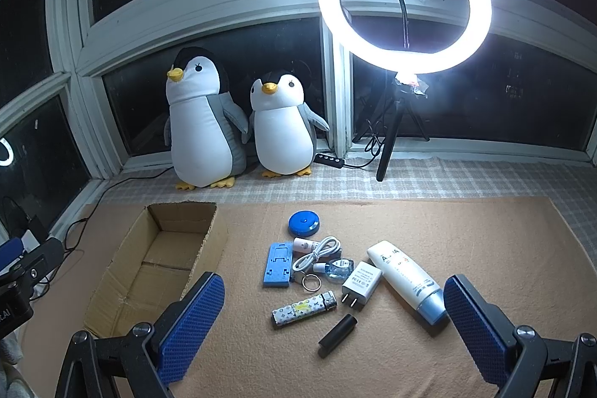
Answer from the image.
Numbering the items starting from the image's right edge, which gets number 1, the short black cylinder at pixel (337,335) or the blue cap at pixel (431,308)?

the blue cap

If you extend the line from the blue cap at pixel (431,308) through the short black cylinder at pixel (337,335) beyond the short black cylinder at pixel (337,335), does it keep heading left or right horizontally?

left

